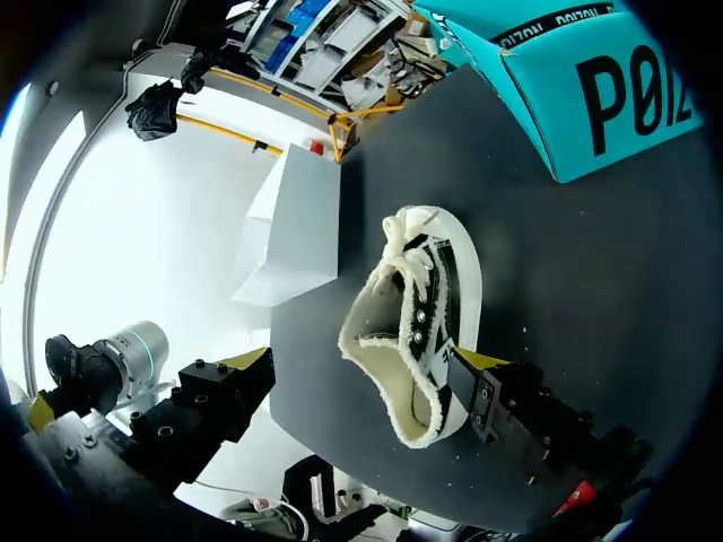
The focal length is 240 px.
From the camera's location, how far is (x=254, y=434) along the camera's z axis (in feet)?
3.826

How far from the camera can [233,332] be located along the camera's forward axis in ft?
4.323

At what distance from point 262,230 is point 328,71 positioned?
1782mm

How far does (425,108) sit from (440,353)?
396 mm

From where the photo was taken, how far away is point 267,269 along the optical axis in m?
0.393

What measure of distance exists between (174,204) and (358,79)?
1.953 meters

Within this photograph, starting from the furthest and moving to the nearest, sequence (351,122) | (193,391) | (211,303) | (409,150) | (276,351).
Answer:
(351,122) → (211,303) → (276,351) → (409,150) → (193,391)

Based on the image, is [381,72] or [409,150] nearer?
[409,150]

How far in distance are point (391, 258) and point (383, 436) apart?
0.814 feet

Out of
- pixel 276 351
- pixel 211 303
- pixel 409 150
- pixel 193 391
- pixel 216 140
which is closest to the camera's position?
pixel 193 391

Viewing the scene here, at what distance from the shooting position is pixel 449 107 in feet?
0.994

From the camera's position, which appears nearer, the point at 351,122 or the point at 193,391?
the point at 193,391

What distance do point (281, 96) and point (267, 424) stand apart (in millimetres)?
2419

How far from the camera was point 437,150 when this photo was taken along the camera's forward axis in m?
0.310

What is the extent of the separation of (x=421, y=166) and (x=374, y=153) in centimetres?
15.3

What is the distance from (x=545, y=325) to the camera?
0.530 ft

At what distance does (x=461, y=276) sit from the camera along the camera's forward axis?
8.31 inches

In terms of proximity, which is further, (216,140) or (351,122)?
(351,122)

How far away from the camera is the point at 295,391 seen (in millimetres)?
498

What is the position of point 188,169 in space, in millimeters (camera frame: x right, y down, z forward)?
(-1313, -738, 1315)

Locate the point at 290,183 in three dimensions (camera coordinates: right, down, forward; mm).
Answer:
(-143, -167, 433)

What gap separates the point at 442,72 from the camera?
1073 mm

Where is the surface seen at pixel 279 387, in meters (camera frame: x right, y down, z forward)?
(-0.235, 0.334, 0.578)
